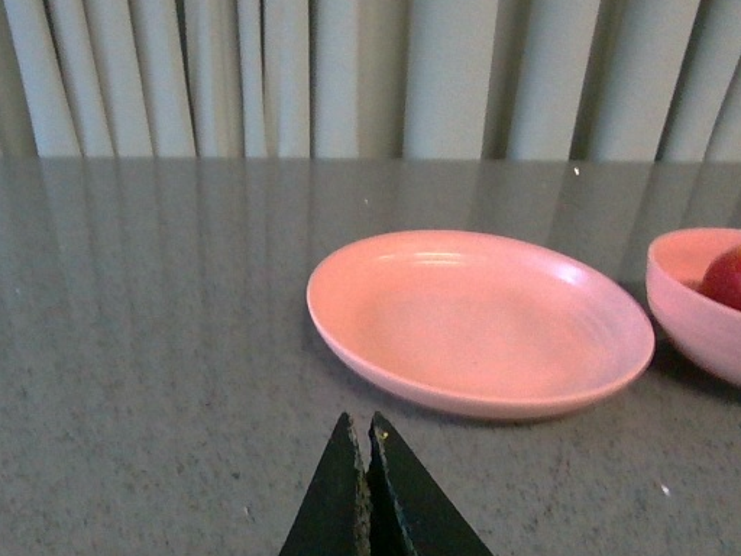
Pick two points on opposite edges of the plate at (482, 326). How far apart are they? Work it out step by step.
Physical size ~ 18.4 cm
Edges: (307, 294), (650, 356)
Size in pixels = sqrt((650 - 307)**2 + (356 - 294)**2) = 349 px
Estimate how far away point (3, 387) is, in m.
0.313
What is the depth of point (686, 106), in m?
0.672
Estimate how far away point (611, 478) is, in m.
0.257
